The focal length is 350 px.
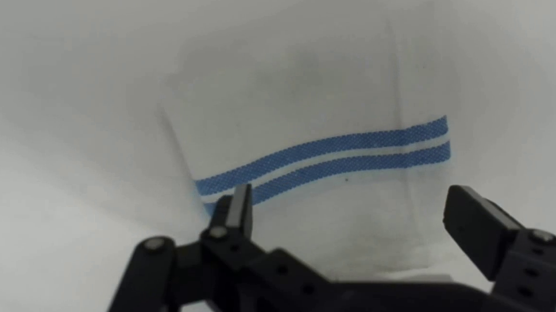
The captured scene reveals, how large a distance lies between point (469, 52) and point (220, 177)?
0.174 m

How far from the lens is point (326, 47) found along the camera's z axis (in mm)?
207

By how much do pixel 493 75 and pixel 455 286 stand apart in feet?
0.589

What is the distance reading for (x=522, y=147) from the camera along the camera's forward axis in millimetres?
245

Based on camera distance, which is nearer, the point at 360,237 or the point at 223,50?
the point at 223,50

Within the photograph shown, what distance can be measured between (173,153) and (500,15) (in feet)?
0.704

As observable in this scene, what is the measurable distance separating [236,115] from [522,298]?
0.166 m

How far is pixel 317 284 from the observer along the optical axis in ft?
0.280

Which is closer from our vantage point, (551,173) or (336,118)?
(336,118)

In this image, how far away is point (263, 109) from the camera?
21.5 cm

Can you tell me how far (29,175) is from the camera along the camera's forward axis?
211mm

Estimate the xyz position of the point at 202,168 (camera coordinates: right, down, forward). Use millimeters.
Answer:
(-47, 8, 222)

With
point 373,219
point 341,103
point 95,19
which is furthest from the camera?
point 373,219

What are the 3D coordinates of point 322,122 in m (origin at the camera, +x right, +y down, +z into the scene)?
(0.028, -0.021, 0.222)

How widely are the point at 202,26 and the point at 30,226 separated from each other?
0.534 feet

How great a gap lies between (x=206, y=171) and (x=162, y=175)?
0.027m

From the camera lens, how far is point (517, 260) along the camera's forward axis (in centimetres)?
9.7

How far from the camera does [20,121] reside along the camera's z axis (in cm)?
20.0

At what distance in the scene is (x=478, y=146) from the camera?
0.792 ft

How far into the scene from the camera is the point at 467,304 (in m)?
0.089

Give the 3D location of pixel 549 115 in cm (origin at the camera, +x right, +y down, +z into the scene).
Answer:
(18.5, -2.8, 23.9)

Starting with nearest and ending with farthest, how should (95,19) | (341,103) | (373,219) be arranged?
1. (95,19)
2. (341,103)
3. (373,219)

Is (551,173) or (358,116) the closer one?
(358,116)
